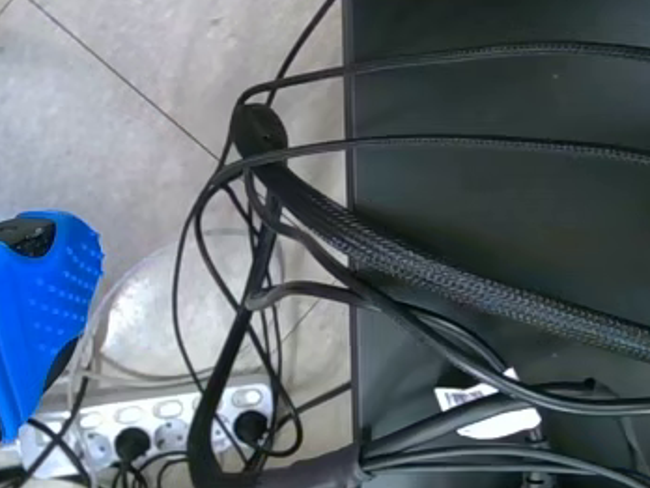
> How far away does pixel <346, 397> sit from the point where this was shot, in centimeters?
around 84.2 cm
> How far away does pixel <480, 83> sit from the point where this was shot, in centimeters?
around 30.1 cm
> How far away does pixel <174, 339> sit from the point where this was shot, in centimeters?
around 81.0 cm
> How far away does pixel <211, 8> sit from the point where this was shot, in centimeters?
around 76.8 cm
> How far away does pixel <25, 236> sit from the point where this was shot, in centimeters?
around 9.6 cm
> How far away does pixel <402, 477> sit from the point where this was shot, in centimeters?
around 32.8 cm
